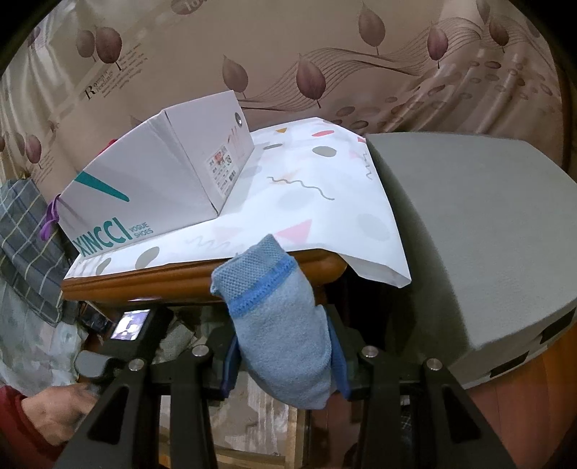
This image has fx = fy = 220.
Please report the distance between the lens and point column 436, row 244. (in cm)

about 14.7cm

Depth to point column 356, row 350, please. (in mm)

about 75mm

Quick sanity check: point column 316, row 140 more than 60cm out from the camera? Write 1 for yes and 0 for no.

0

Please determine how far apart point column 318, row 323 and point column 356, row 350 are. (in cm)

about 2.2cm

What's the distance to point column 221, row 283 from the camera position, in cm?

about 8.6cm

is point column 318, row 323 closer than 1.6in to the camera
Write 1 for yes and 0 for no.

0

